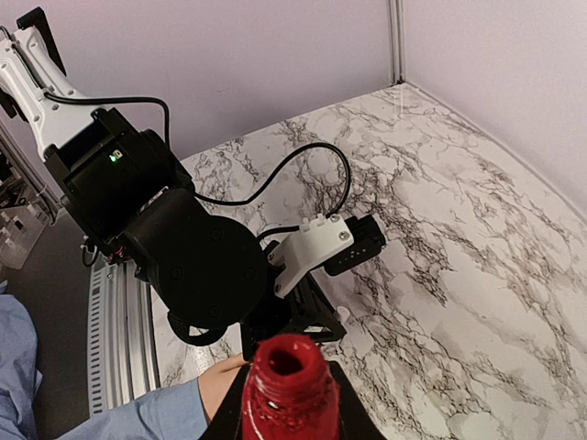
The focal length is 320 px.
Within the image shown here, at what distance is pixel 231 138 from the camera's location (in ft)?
2.605

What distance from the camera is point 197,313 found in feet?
0.476

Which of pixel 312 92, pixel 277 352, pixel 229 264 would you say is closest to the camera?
pixel 277 352

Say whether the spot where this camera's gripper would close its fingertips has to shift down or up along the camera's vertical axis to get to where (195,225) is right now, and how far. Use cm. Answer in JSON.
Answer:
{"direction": "up", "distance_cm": 4.8}

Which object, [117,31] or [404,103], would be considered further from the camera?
[404,103]

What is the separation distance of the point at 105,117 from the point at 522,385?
0.490 meters

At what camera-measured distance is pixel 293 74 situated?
736 mm

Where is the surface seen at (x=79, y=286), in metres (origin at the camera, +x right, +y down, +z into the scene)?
(-0.397, 0.133, 0.511)

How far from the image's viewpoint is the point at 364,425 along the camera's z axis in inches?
2.40

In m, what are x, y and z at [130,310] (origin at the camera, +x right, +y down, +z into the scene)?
(-0.249, 0.149, 0.453)

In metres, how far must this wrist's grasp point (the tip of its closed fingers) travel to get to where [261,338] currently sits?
0.149

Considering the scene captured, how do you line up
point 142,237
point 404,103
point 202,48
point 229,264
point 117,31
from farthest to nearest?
point 404,103
point 202,48
point 117,31
point 229,264
point 142,237

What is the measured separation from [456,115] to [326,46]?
0.358 meters

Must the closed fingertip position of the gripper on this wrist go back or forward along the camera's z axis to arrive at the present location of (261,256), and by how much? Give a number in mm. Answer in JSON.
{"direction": "forward", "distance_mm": 70}

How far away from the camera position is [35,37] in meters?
0.204

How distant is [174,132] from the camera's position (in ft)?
2.391

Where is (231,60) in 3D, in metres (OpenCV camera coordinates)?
(-0.125, -0.361, 0.664)

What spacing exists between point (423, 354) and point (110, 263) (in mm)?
529

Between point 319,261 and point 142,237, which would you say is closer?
point 142,237

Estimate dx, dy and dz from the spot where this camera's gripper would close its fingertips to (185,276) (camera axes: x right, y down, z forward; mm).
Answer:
(-48, -24, 49)

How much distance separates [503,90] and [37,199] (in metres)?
1.115

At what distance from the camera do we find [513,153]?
0.518m

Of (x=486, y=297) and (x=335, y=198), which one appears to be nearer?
(x=486, y=297)

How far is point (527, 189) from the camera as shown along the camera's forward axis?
446 mm

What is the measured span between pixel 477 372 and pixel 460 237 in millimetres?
201

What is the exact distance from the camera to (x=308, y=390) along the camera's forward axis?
0.060 m

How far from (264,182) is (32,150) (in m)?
0.598
